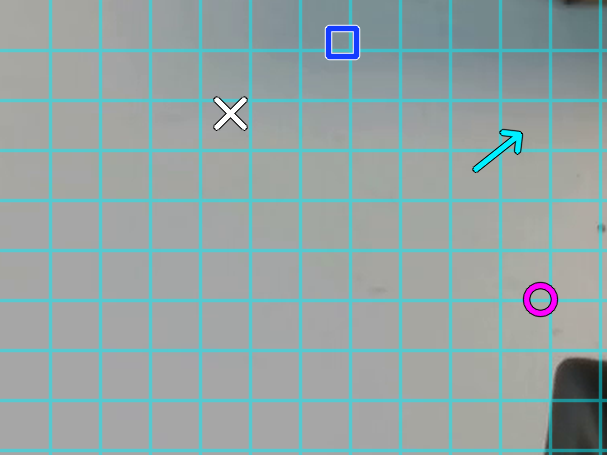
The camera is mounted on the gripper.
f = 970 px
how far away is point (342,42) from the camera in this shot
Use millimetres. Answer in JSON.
{"result_mm": 379}
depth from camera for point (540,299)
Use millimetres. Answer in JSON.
{"result_mm": 361}
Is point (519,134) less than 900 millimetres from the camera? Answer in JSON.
{"result": true}
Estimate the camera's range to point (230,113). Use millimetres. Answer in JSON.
{"result_mm": 359}
